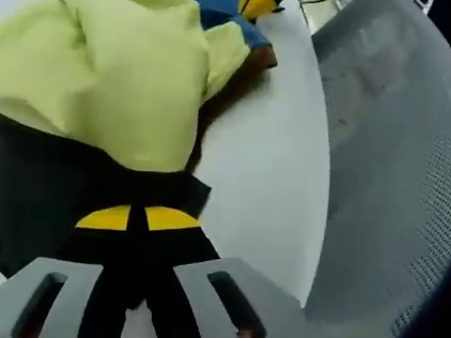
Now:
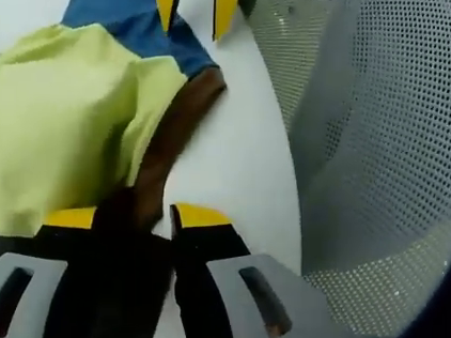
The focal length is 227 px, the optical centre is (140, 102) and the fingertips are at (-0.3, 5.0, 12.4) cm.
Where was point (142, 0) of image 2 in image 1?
[227, 3]
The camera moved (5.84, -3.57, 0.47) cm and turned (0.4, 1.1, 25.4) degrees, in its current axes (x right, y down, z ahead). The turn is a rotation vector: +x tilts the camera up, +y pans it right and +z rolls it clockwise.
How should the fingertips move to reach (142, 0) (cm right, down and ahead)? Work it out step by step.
Same point in image 1: (227, 3)
Lens distortion: too large to triangulate
Depth ≈ 26.4 cm
Right of the camera ≈ 0.3 cm
Down from the camera ≈ -12.7 cm
From the fingertips = (right, down, depth) − fingertips = (0.3, -12.7, 26.4) − (-0.3, 5.0, 12.4) = (0.6, -17.7, 14.0) cm
Would closing now pinch that exact spot? no
